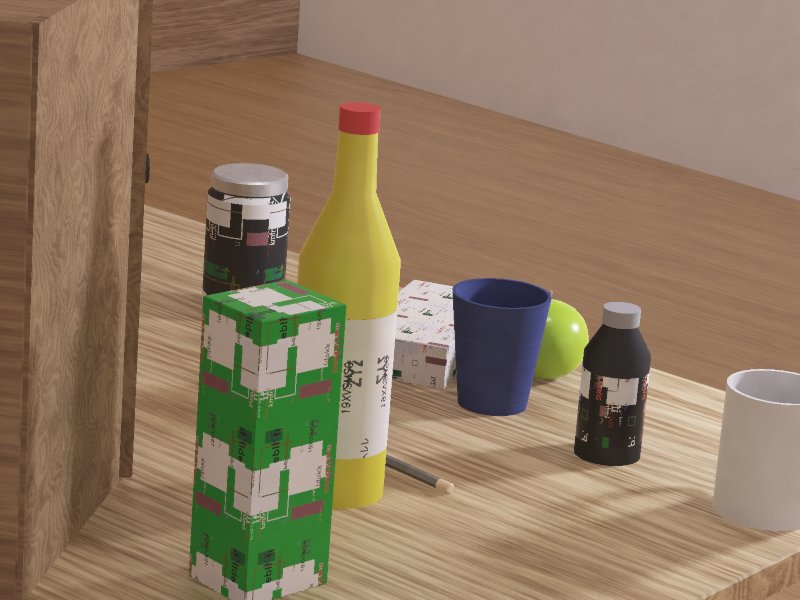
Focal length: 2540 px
Pick the nearer of the box seen at column 266, row 440 and the bottle seen at column 613, row 389. Use a full sentence.

Of the box seen at column 266, row 440 and the bottle seen at column 613, row 389, the camera is closer to the box.

Compute the depth of the cup seen at column 497, row 342 in camera coordinates. Report lengths in m. Use a full sentence.

The cup seen at column 497, row 342 appears at a camera distance of 2.10 meters.

How far is the spot at pixel column 270, row 495 from me, looking through this camera (m)? Use a full sentence.

In camera coordinates, the spot at pixel column 270, row 495 has a depth of 1.71 meters.

Which one is closer to the lens, the mug seen at column 760, row 451 or the spot at pixel column 149, row 254, in this image? Use a full sentence.

Between the mug seen at column 760, row 451 and the spot at pixel column 149, row 254, the lens is nearest to the mug seen at column 760, row 451.

I want to know how far the spot at pixel column 19, row 473 is from the camera. Report lengths in m. Use a full sentence.

The spot at pixel column 19, row 473 appears at a camera distance of 1.68 meters.

I want to know how far the spot at pixel column 293, row 591 is from the camera. Report lengths in m. Use a full sentence.

The depth of the spot at pixel column 293, row 591 is 1.76 meters.

What's the camera depth reading for the spot at pixel column 396, row 471 (m)? Use a full sentence.

Seen from the camera, the spot at pixel column 396, row 471 lies at a depth of 1.99 meters.

If I'm looking through this camera, how far away is the spot at pixel column 718, row 479 (m)? Use a full sentence.

The image puts the spot at pixel column 718, row 479 at a depth of 1.95 meters.

